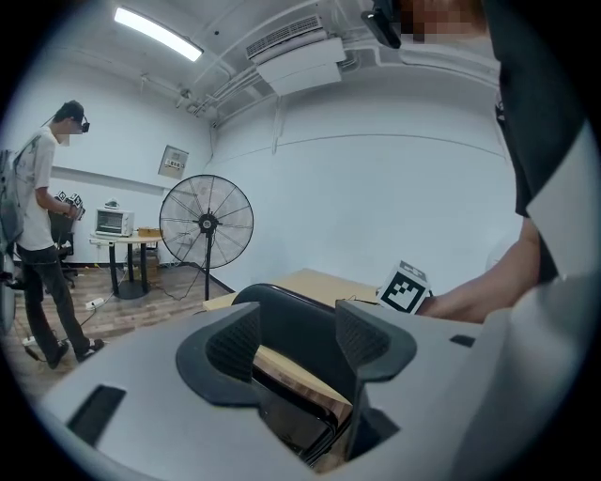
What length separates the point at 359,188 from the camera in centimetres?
124.2

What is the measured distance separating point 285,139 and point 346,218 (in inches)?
52.56

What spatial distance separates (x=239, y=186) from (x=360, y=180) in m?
1.717

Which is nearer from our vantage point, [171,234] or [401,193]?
[171,234]

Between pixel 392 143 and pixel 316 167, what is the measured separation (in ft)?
2.663

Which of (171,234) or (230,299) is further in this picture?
(171,234)

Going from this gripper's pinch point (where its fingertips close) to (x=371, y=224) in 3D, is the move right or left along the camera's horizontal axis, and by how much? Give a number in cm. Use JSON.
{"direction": "right", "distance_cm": 64.7}

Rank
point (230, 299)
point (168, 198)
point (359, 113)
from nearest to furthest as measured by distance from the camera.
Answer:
point (230, 299), point (168, 198), point (359, 113)

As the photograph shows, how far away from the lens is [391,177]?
1102mm

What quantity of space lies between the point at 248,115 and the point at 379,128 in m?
2.318

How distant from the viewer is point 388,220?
1.121m

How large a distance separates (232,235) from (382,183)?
1446mm

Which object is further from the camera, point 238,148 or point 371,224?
point 238,148

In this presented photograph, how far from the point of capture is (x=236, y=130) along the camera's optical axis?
220.5 centimetres

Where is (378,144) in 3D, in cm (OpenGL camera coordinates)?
(79.0, 92.0, -113.7)

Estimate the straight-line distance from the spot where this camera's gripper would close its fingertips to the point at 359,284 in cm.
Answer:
123.5

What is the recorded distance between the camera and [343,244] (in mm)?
1308

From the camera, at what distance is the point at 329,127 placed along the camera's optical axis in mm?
1379

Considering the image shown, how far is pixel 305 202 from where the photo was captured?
59.31 inches

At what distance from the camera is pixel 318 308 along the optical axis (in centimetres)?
30.3

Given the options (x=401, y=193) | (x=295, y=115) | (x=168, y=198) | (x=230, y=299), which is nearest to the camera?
(x=230, y=299)

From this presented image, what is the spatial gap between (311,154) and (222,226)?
1.228m

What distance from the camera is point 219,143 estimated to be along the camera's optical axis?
2460 millimetres

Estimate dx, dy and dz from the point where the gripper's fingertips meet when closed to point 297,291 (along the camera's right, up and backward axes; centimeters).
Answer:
(-1.7, -28.2, -73.2)

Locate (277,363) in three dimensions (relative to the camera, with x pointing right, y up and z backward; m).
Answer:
(-0.060, -0.358, -0.324)

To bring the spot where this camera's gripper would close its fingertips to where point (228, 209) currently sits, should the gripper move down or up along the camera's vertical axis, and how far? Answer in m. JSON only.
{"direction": "up", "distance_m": 0.295}

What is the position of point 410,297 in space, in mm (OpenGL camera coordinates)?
(170, -91, -172)
